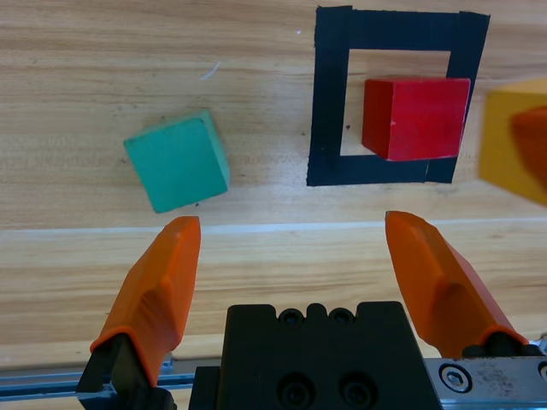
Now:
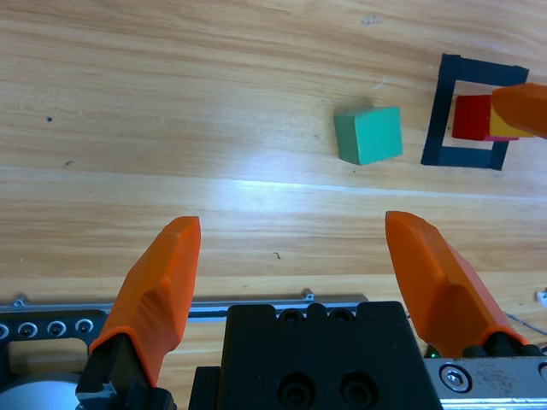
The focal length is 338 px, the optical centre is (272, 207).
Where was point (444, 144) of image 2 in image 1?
[343, 153]
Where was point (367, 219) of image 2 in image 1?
[232, 265]
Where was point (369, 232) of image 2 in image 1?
[241, 282]
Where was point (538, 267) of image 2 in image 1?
[528, 310]
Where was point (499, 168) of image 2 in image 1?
[448, 180]
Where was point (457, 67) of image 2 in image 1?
[349, 28]
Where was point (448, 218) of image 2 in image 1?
[366, 256]
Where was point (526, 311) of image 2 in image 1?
hidden
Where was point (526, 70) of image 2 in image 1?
[486, 17]
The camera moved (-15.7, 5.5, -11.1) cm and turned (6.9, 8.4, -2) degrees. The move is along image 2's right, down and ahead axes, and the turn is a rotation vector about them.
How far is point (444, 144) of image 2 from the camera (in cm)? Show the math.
Match in image 1: (343, 153)
Lens distortion: small
Corrected for the turn = (343, 153) rotated by (-6.9, -8.4, 2) degrees = (293, 196)
Disparity in x = 293 - 444 = -151 px
Pixels from centre = 293 - 272 = 21 px
Depth = (focal length * move right - pixels from centre * move ahead) / disparity = (338 * (-15.7) - 21 * (-11.1)) / (-151) = (-5306.6 - (-233.1)) / (-151) = -5073.5 / (-151) = 33.6 cm
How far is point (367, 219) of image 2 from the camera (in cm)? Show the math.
Match in image 1: (232, 265)
Lens distortion: small
Corrected for the turn = (232, 265) rotated by (-6.9, -8.4, 2) degrees = (176, 308)
Disparity in x = 176 - 367 = -191 px
Pixels from centre = 176 - 272 = -96 px
Depth = (focal length * move right - pixels from centre * move ahead) / disparity = (338 * (-15.7) - (-96) * (-11.1)) / (-191) = (-5306.6 - 1065.6) / (-191) = -6372.2 / (-191) = 33.4 cm
